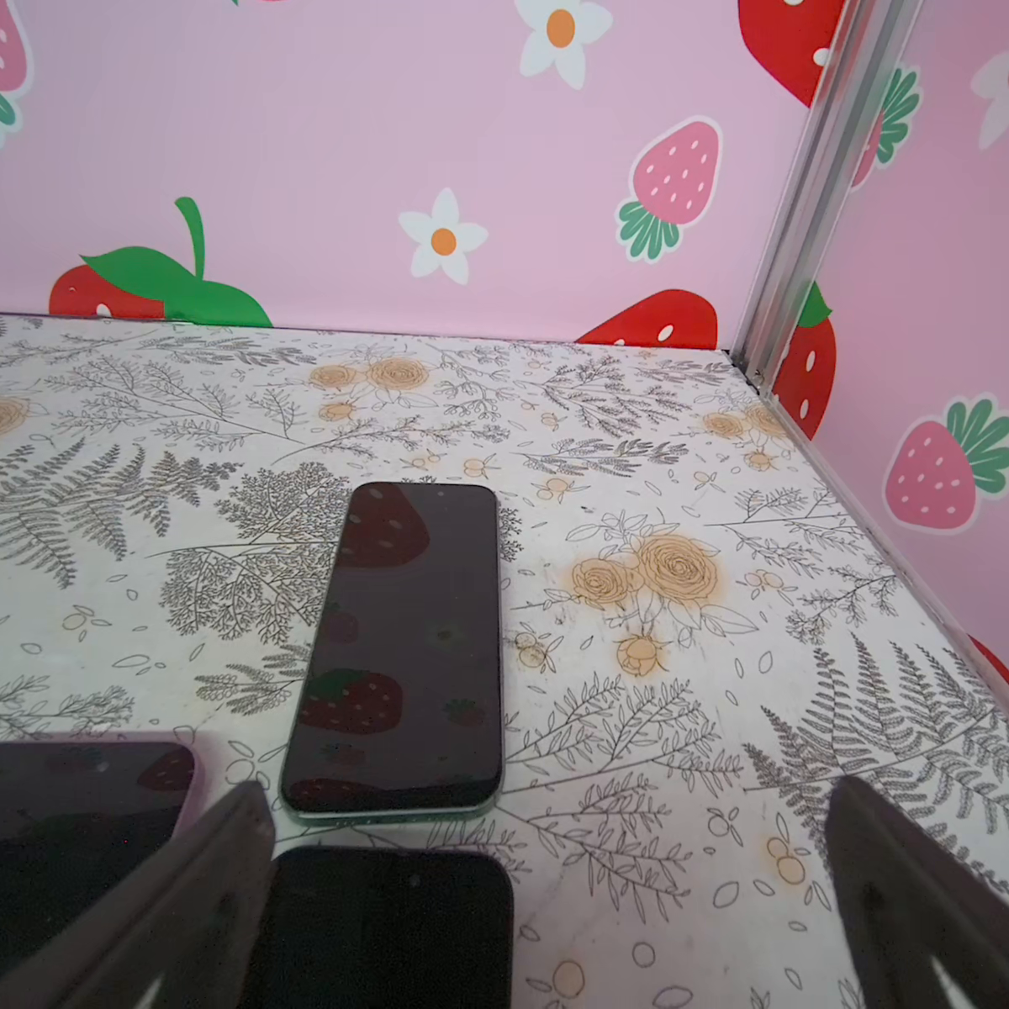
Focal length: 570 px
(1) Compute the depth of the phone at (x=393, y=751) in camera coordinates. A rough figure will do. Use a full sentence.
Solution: Judging by eye, the phone at (x=393, y=751) is 0.19 m from the camera.
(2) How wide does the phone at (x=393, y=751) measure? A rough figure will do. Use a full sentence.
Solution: The physical width of the phone at (x=393, y=751) comes out to 0.07 m.
